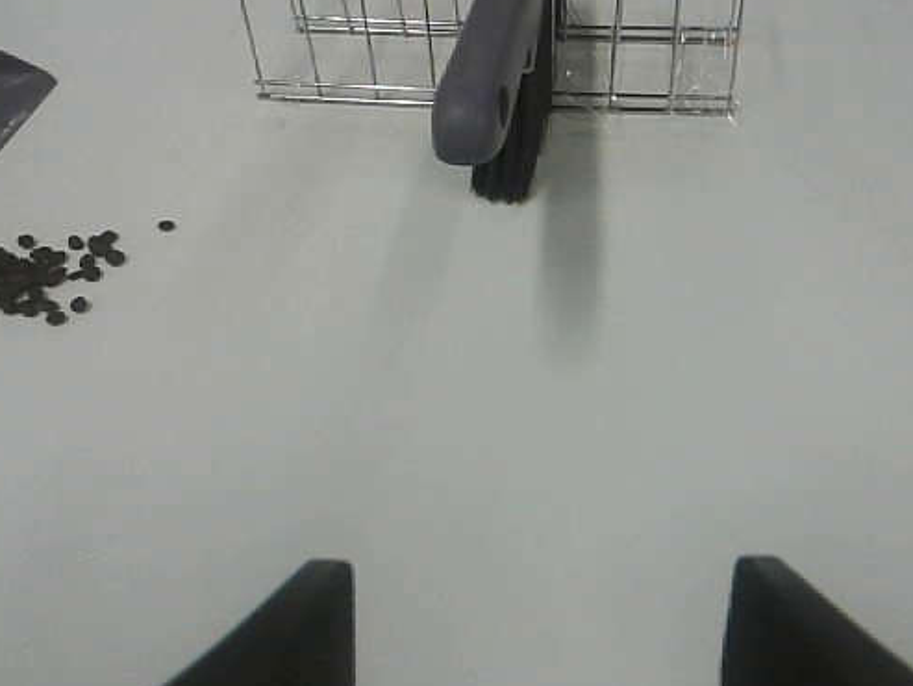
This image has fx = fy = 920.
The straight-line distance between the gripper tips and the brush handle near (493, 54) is 0.291 meters.
